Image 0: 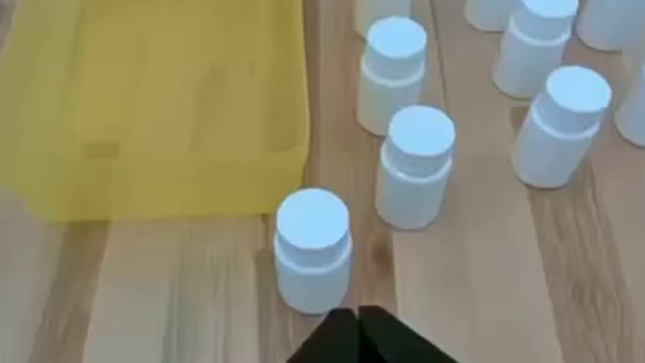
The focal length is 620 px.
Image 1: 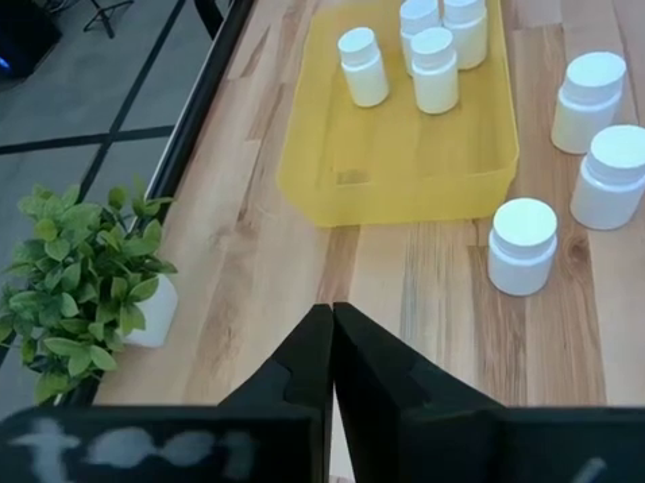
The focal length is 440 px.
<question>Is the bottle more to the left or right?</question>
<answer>Right.</answer>
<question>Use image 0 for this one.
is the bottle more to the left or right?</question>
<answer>Right.</answer>
